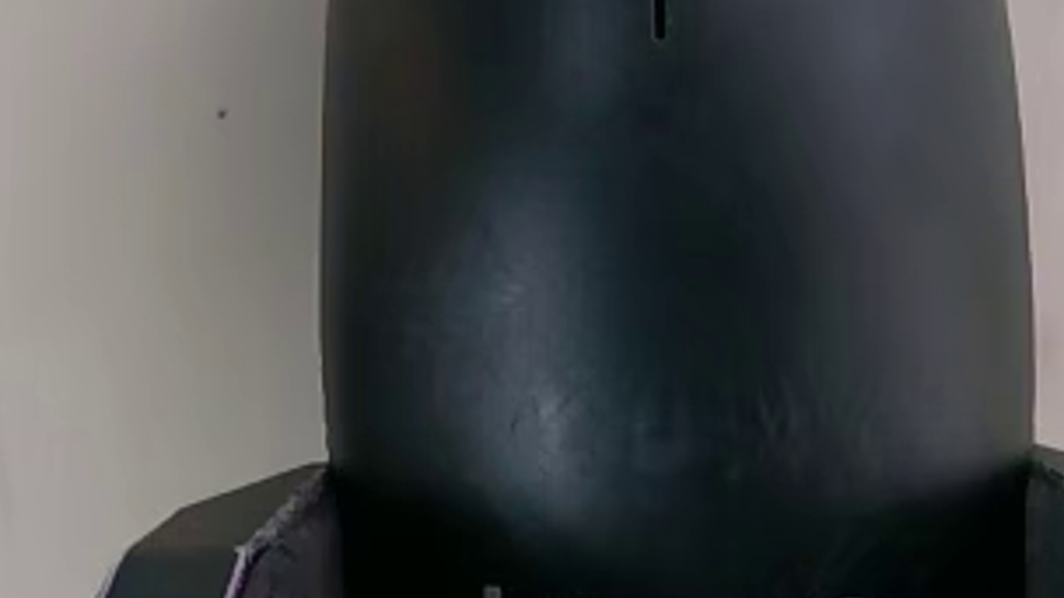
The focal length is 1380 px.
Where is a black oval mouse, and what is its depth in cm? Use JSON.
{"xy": [673, 246], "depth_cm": 8.9}
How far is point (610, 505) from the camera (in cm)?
8.7
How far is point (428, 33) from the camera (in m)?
0.099
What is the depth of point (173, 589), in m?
0.072
